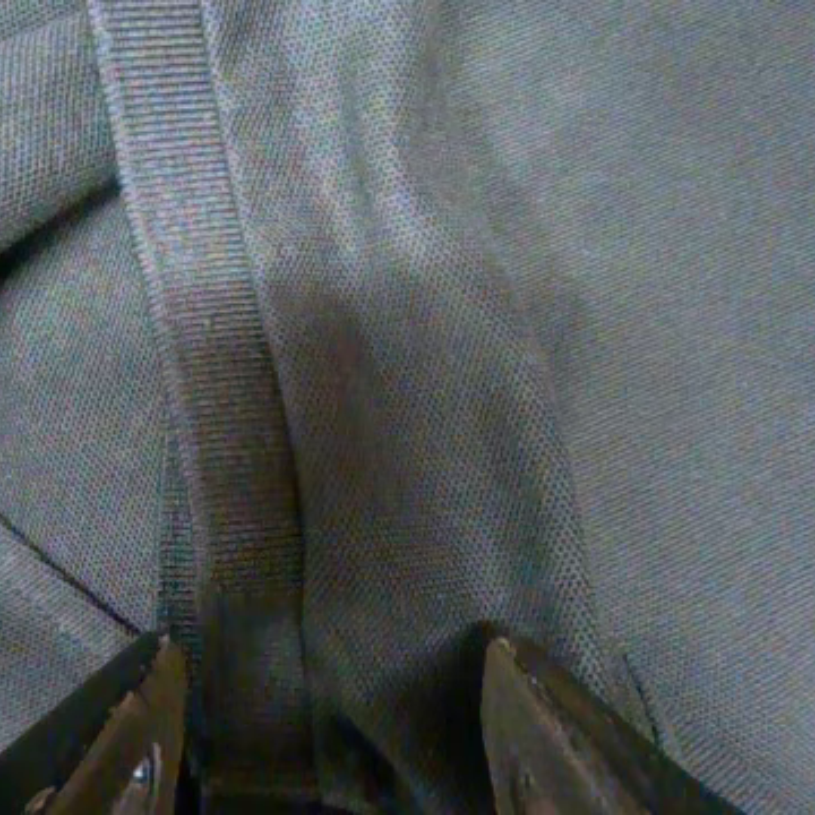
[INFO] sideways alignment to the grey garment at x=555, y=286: right by 39 millimetres
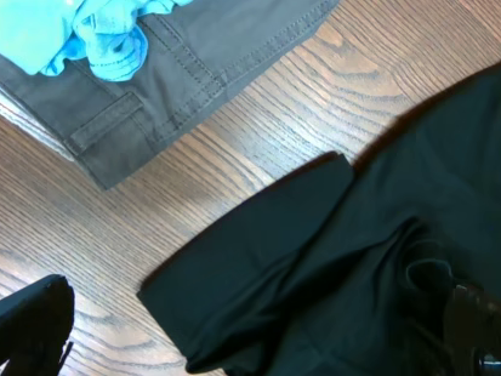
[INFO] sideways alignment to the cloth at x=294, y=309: right by 25 millimetres
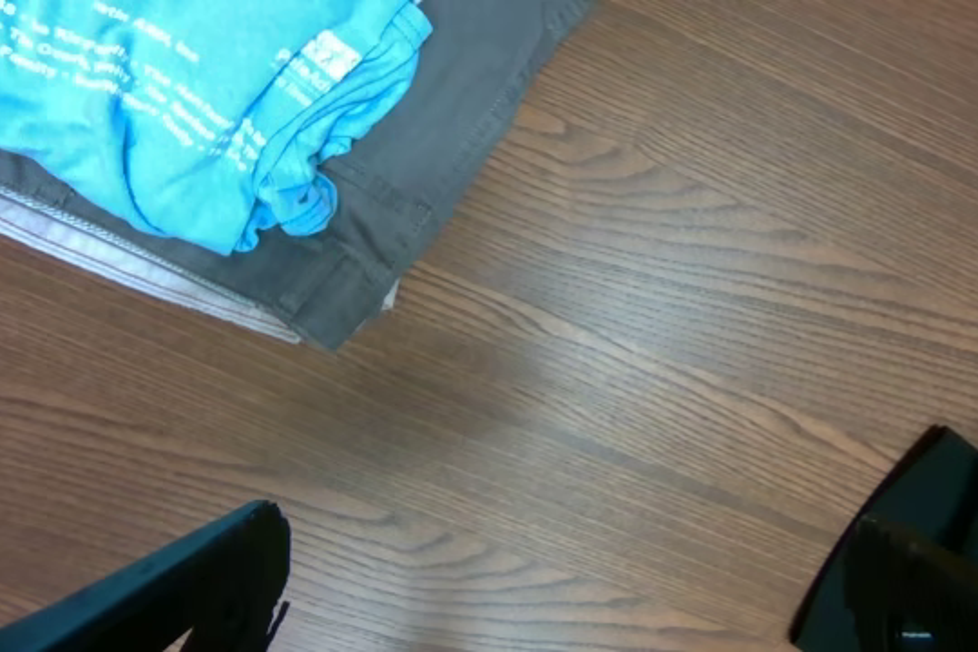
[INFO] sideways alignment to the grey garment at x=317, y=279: left by 130 millimetres
